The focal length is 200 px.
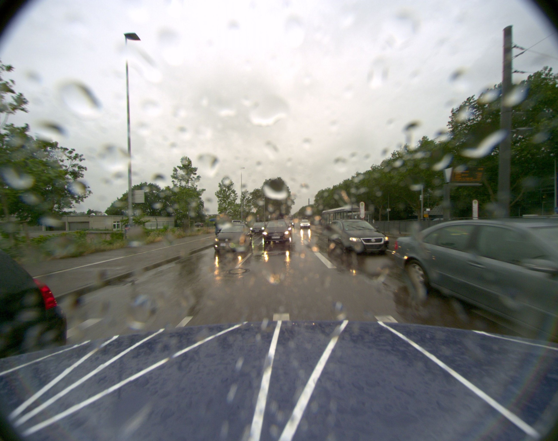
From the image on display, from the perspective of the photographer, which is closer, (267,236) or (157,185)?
(267,236)

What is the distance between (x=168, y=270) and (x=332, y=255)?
21.7ft

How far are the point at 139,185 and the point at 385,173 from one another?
81141 mm

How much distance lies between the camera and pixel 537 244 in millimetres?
2301

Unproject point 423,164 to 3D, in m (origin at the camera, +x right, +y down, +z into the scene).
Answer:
(28.55, -11.50, 39.02)

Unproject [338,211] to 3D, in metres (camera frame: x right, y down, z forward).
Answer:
(8.88, -1.69, 29.97)

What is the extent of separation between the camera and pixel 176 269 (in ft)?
23.1

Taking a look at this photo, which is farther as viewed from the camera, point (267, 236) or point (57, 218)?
point (57, 218)

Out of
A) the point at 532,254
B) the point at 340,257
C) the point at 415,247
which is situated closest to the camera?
the point at 532,254

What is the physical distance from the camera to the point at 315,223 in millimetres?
51672

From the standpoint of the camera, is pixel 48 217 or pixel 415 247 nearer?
pixel 415 247

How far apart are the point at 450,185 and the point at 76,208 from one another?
47.9 meters

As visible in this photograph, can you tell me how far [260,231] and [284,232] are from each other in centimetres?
1000

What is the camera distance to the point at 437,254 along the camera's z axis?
3.46m

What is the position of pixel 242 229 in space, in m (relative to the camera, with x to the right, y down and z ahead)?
(-2.25, 0.44, 11.88)

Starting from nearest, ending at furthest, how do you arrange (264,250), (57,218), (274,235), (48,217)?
(264,250), (274,235), (48,217), (57,218)

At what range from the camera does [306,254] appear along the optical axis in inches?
361

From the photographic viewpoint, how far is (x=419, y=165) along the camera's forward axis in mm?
39756

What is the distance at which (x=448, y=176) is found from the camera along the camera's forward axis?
1019 centimetres

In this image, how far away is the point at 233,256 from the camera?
9.37m

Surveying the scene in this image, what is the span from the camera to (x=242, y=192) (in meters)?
39.7

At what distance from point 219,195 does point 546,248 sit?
33.5 m

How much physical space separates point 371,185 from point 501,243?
50095 millimetres
